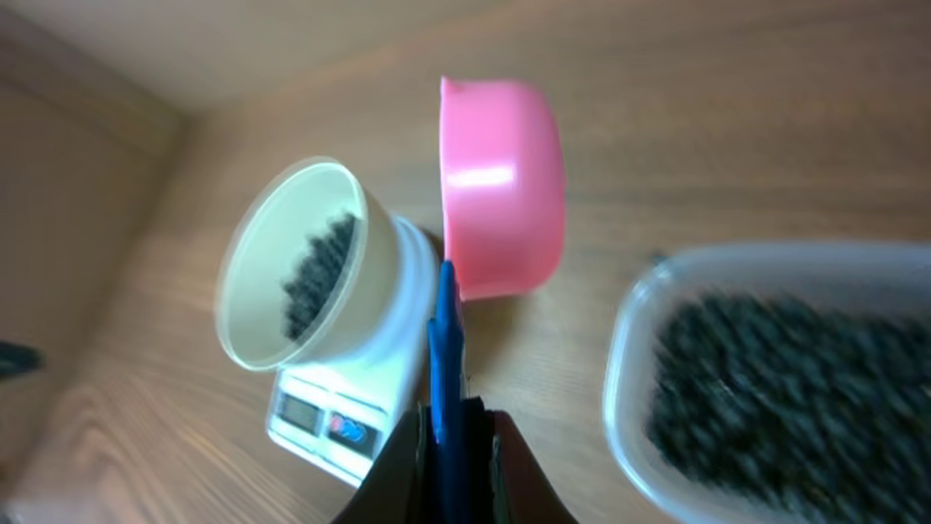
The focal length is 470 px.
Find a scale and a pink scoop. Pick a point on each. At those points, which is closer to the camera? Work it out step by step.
Scale: pixel (344, 395), depth: about 38.8 cm
Pink scoop: pixel (502, 172), depth: about 12.3 cm
Comparison: 12.3 < 38.8
Answer: pink scoop
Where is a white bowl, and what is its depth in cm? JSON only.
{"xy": [858, 277], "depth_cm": 18.6}
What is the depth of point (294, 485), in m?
0.417
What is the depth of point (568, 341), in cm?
31.3
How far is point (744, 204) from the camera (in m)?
0.277
